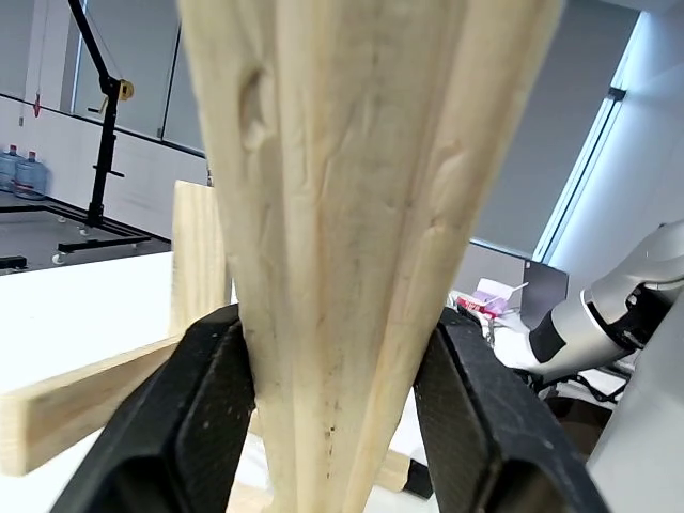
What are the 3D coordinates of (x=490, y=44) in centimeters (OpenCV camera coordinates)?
(1.8, -2.8, 3.8)

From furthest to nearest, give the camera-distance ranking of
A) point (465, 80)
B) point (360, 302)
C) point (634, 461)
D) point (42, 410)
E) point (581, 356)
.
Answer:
point (581, 356) > point (634, 461) > point (42, 410) > point (360, 302) > point (465, 80)

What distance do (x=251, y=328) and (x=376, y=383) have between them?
0.105 ft

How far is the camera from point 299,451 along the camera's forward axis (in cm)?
9.1

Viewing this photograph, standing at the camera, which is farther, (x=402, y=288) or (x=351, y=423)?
(x=351, y=423)

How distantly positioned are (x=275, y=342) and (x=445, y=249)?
40 mm

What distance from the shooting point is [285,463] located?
0.096m

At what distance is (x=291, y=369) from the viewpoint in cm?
7.4

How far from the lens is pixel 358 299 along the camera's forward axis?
6.1 cm

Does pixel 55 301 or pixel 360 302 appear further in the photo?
pixel 55 301

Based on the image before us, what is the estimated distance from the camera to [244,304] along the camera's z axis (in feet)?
0.214

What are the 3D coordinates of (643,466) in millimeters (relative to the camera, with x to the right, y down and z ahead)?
(158, 98, 167)

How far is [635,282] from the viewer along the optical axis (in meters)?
0.263

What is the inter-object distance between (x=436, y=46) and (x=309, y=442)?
0.090 m

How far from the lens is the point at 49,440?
8.6cm

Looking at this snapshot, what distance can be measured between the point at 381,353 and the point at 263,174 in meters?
0.044

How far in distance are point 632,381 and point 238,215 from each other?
0.259 m

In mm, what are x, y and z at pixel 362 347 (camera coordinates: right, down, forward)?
(4, 15, 69)

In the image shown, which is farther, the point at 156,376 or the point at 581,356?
the point at 581,356

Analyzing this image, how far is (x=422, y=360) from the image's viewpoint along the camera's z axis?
81mm

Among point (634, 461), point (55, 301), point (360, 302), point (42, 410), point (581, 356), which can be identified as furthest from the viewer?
point (55, 301)

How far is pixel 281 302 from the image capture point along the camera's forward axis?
0.063m
